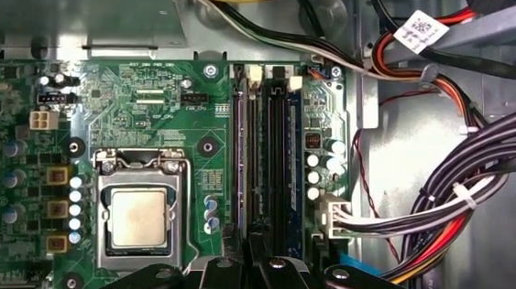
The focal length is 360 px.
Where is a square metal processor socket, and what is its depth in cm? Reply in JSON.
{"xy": [137, 219], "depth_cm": 19.8}
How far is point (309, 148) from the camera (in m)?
0.203
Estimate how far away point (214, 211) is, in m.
0.204
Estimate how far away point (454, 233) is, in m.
0.158
